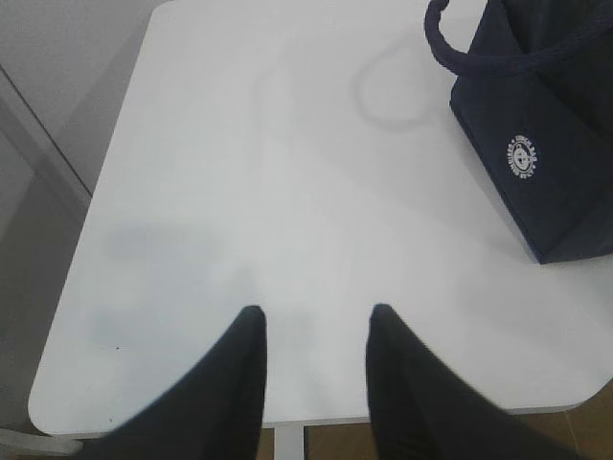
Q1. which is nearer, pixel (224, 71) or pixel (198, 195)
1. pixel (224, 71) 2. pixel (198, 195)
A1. 2

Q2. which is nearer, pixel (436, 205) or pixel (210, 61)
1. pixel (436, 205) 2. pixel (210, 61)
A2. 1

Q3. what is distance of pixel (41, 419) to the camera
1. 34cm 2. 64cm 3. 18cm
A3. 1

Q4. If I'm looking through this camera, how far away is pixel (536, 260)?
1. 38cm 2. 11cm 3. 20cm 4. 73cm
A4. 1

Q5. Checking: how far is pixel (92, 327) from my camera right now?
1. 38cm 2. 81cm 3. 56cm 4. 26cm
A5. 1

